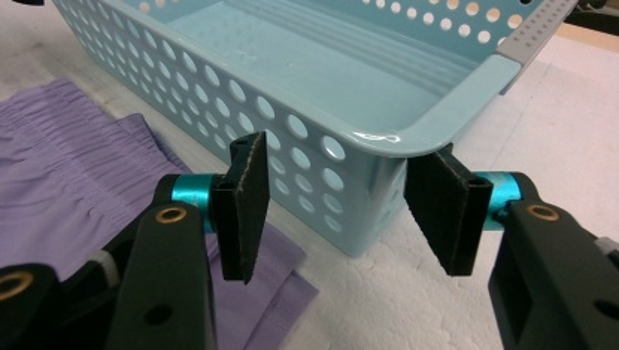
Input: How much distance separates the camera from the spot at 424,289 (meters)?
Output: About 0.143m.
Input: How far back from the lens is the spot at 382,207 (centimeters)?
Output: About 11.5cm.
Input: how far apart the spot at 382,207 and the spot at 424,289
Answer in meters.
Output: About 0.054m.
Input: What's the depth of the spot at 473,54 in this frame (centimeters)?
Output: About 24.3cm.
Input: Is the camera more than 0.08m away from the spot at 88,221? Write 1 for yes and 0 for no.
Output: 1
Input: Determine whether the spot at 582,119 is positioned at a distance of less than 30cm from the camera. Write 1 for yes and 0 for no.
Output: 1
